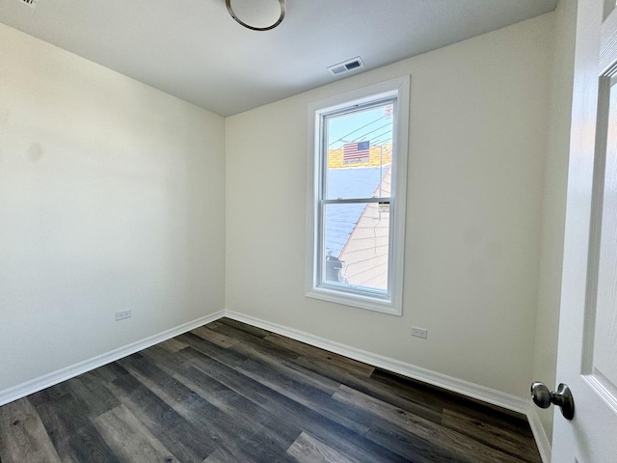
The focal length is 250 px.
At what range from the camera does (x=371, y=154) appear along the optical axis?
7.97ft

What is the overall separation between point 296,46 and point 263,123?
1.14m

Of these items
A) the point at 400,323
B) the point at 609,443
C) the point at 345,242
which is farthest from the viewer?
the point at 345,242

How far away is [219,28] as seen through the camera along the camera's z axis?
177 cm

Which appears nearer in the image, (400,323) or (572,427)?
(572,427)

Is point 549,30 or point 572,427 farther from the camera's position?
point 549,30

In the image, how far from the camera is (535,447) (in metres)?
1.46

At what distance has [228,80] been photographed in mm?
2438

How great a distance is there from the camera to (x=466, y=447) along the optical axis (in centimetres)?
147

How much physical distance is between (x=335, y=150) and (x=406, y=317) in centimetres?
179

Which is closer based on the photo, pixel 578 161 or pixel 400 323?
pixel 578 161

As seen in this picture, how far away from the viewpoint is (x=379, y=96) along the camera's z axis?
7.47 ft

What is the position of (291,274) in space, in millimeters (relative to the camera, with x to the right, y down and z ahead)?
(-195, 495, 2832)

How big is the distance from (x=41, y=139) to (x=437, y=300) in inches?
134

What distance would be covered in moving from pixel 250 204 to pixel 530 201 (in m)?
2.70

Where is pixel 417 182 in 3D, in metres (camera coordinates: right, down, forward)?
(0.92, -0.41, 2.07)

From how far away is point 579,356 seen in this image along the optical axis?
55 centimetres

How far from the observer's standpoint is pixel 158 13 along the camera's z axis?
1653 mm

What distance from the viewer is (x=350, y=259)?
102 inches

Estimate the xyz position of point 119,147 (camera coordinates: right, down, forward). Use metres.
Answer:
(-1.82, -0.81, 2.36)

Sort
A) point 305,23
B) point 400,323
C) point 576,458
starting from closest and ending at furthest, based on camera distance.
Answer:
1. point 576,458
2. point 305,23
3. point 400,323

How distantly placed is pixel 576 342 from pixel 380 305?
175 cm

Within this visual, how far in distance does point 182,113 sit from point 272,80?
119 centimetres
